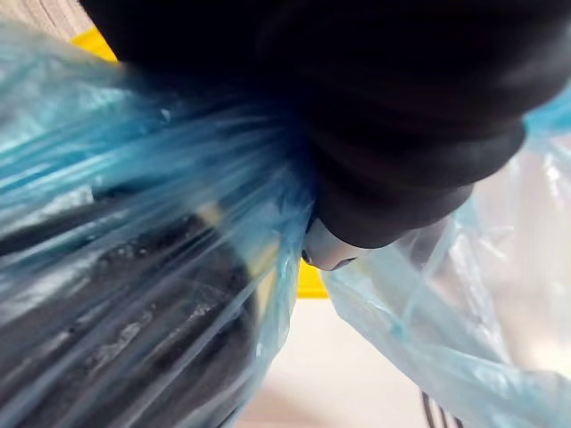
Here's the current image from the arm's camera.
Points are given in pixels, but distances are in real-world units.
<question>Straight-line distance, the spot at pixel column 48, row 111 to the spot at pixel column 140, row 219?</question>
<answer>3.7 cm.</answer>
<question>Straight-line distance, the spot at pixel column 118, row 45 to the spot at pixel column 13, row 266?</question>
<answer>6.6 cm.</answer>
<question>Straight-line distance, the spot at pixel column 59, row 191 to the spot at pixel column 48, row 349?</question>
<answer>4.1 cm.</answer>
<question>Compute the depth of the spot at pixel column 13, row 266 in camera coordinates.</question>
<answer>6.6 cm.</answer>
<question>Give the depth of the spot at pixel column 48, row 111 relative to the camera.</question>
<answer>7.2 cm.</answer>
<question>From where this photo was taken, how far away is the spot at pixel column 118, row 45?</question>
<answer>7.9 cm.</answer>
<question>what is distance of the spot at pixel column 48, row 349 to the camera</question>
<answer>6.8 cm.</answer>
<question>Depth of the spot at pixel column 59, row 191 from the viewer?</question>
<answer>7.2 cm.</answer>
